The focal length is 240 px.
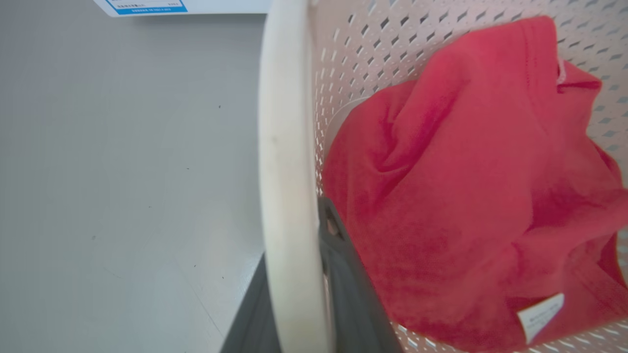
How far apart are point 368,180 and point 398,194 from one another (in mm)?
21

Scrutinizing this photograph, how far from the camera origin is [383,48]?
0.493 feet

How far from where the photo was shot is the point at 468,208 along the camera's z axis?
130 millimetres

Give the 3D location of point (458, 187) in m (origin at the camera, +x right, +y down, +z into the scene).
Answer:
(0.083, 0.011, 0.134)

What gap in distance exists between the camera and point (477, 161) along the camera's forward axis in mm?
134

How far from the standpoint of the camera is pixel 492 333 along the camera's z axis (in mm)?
136

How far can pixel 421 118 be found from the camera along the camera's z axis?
144mm

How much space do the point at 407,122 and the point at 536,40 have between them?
86 millimetres

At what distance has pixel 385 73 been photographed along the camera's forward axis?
0.564ft

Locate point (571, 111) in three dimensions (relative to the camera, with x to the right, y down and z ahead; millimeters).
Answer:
(161, -35, 140)

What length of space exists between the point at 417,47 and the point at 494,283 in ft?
0.49

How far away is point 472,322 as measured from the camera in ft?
0.46

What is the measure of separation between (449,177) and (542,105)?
76mm

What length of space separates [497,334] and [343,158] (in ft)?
0.47

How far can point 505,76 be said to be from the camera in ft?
0.46

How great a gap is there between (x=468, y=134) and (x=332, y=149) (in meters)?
0.09

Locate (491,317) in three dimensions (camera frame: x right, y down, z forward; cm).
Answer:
(10.7, 8.9, 13.6)

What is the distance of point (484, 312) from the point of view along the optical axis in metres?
0.14
